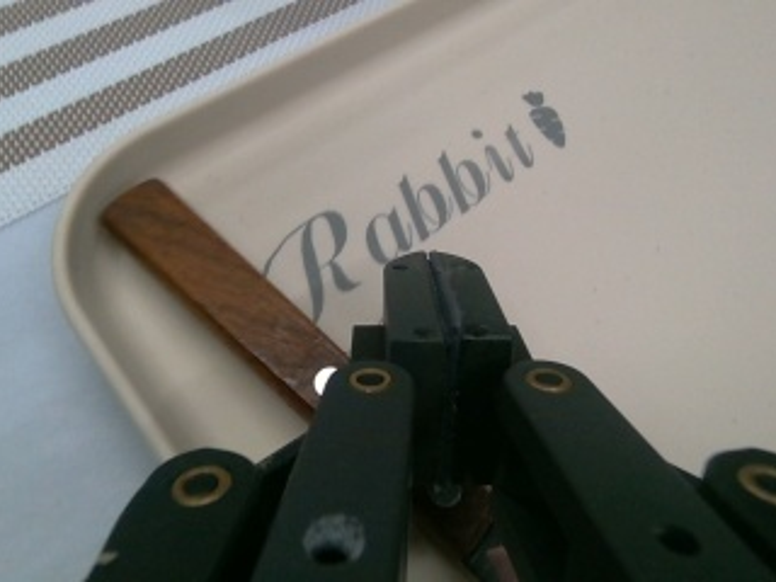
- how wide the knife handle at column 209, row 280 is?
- 0.015m.
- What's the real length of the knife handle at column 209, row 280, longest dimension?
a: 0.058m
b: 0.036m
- a: 0.058m
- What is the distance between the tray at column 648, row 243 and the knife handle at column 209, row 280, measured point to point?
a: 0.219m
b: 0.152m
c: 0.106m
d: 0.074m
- c: 0.106m
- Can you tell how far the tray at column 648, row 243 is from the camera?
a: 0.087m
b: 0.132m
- b: 0.132m
